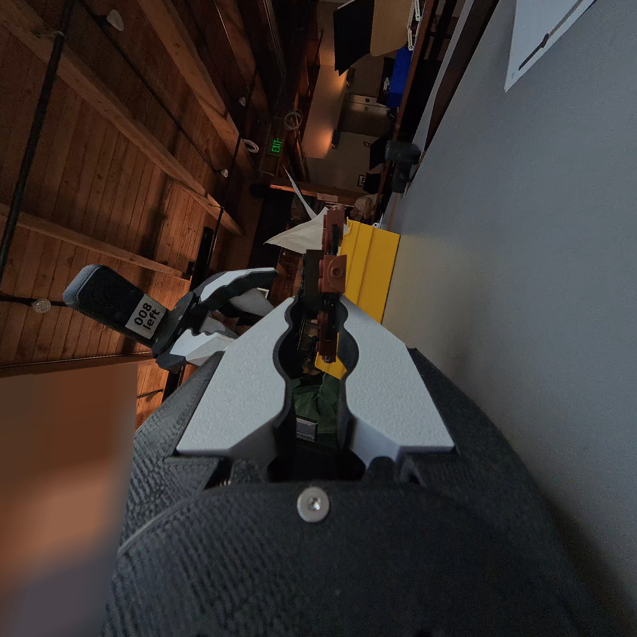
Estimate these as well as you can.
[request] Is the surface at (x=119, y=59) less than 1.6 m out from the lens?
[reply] No.
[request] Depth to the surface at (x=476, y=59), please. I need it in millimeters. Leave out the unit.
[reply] 247
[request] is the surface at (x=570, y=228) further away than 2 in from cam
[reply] Yes.
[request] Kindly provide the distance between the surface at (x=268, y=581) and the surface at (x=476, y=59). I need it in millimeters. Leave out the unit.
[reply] 380
